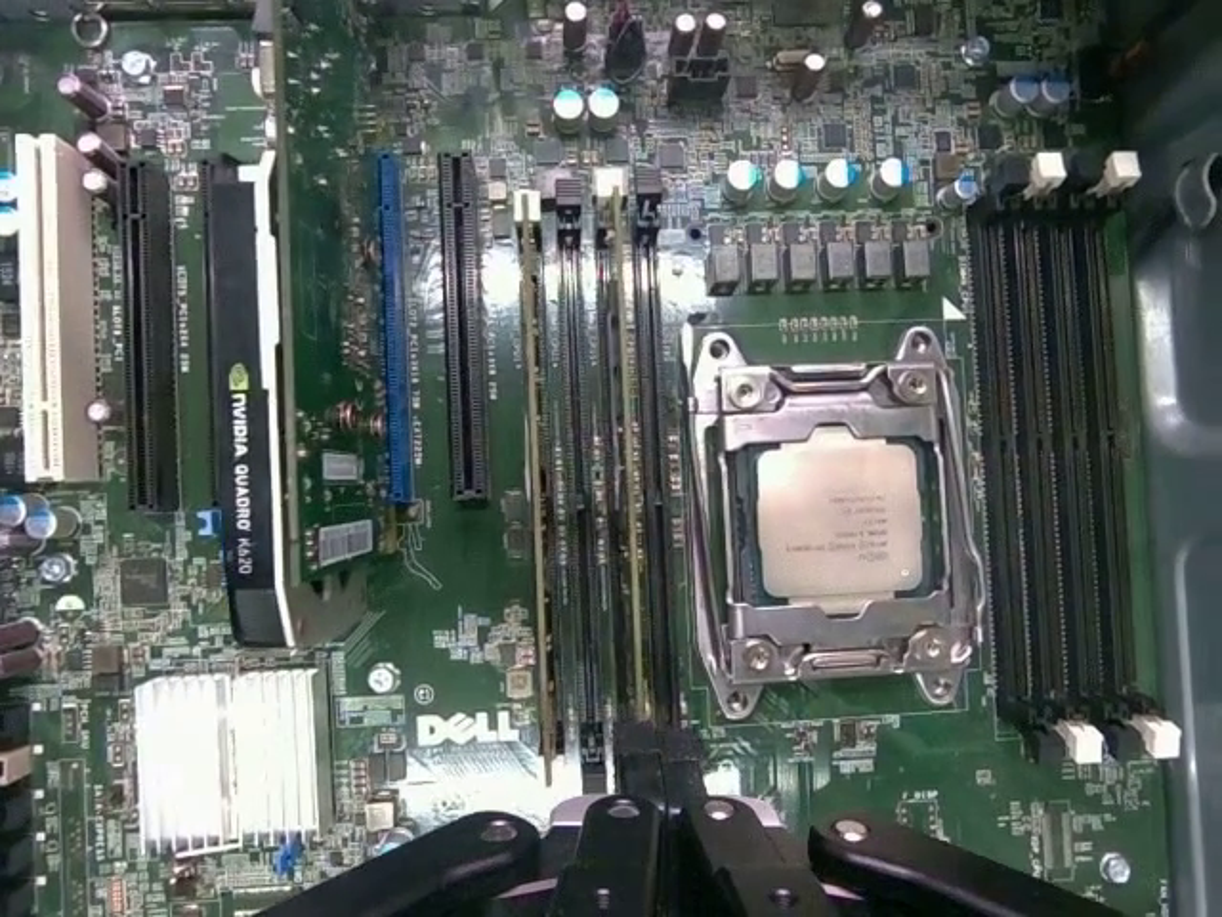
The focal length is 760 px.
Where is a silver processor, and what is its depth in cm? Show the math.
Location: (835, 516)
Opposite edges: (836, 426), (843, 604)
Size in the image = √((843 − 836)² + (604 − 426)²) = 178 px
Physical size ≈ 4.7 cm
Depth = focal length × physical size ÷ size in the image = 760 × 4.7 ÷ 178 = 20.1 cm
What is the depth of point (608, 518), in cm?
20.1
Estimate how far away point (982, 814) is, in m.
0.205
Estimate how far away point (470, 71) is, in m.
0.205
